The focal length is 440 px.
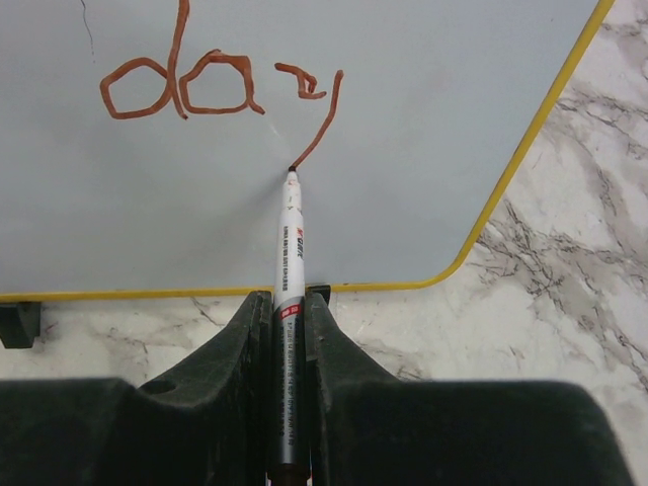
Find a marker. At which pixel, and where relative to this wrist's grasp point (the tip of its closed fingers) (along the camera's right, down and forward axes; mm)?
(290,253), offset (0, -16, 3)

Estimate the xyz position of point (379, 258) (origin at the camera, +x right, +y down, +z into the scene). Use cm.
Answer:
(3.0, 0.9, 24.0)

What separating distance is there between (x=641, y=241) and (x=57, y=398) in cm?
45.4

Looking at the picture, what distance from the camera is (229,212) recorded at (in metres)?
0.199

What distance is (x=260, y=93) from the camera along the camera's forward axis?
0.160m

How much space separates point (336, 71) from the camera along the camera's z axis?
0.523 ft

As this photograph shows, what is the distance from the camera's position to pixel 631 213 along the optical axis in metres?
0.383

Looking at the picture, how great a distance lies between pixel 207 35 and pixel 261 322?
0.315 ft

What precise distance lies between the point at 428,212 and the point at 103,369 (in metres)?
0.197

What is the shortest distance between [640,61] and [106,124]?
0.474 meters

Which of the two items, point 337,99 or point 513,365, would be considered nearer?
point 337,99

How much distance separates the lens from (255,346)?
100 millimetres

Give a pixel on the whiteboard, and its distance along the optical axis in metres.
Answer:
[128, 223], 0.194 metres

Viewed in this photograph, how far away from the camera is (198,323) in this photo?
0.851 ft

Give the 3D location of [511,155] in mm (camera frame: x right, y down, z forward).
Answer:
(88, -41, 209)

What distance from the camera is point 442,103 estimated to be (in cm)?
17.8

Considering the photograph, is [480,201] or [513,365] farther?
[513,365]

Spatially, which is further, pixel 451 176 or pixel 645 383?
pixel 645 383

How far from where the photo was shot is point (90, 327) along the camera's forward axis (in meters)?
0.241
